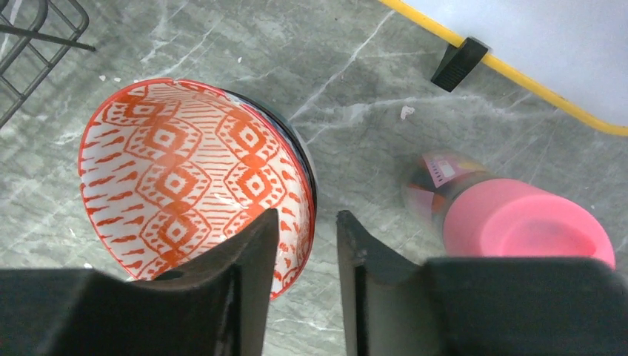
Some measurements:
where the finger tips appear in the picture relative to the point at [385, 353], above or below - Above
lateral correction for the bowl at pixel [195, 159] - Left
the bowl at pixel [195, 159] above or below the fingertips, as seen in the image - Above
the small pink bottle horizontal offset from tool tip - Right: 6 cm
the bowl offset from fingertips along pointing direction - 5 cm
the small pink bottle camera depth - 10 cm
